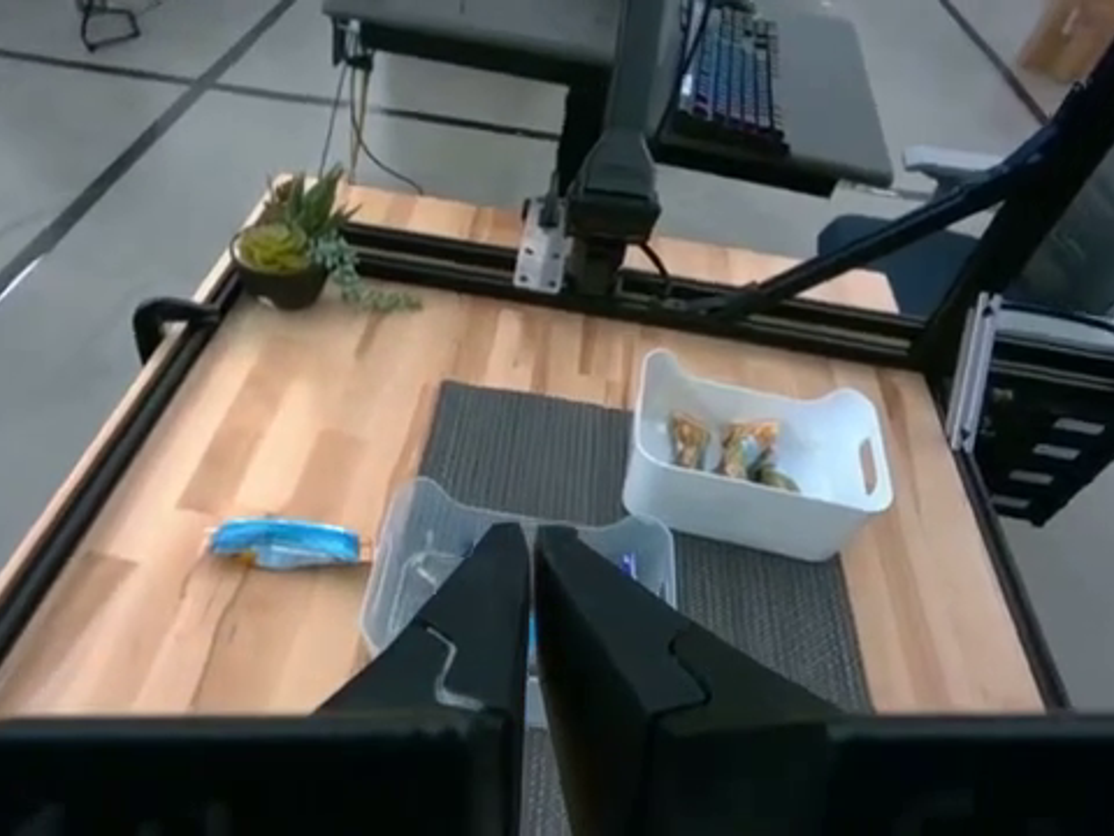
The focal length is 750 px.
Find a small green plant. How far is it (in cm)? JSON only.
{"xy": [272, 242], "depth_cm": 72.9}
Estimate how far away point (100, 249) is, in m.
2.208
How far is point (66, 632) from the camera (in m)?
0.522
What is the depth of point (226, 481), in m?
0.621
